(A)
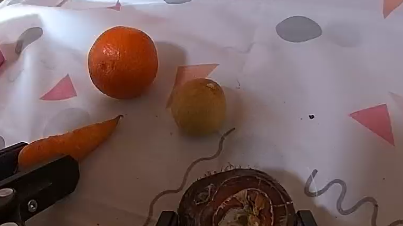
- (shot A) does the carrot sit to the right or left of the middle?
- Left.
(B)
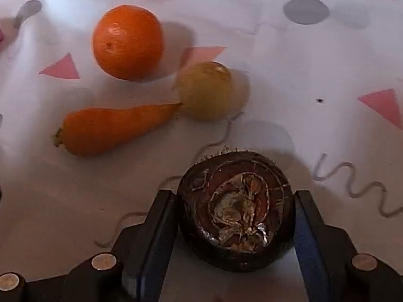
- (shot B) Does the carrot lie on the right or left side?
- Left.
